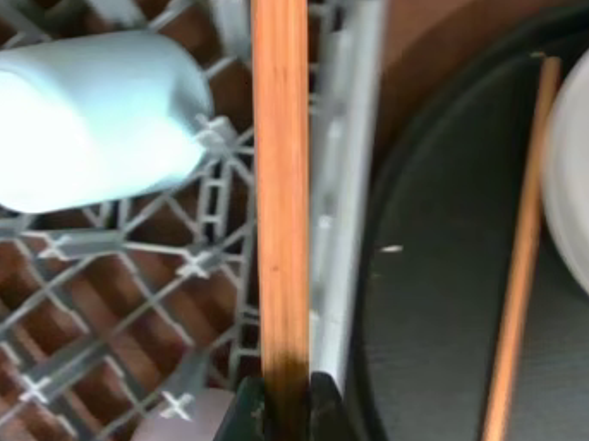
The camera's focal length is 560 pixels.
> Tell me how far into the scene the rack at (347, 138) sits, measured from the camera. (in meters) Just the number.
0.208
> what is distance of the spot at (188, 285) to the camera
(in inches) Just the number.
11.7
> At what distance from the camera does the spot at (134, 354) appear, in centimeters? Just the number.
29.8
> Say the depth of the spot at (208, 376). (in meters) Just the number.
0.287
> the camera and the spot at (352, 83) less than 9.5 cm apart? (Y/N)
N
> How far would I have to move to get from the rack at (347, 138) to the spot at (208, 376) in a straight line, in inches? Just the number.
5.9
